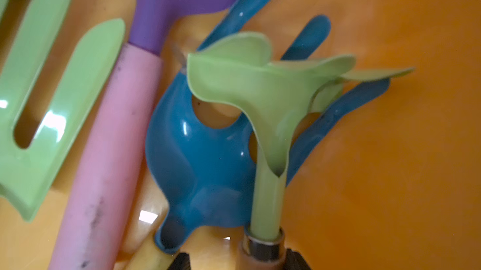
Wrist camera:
Toward the light-green rake located at (263, 84), the blue rake located at (204, 153) must move in the image in this vertical direction: up.
The gripper backs away from the blue rake located at (204, 153) by moving to the right.
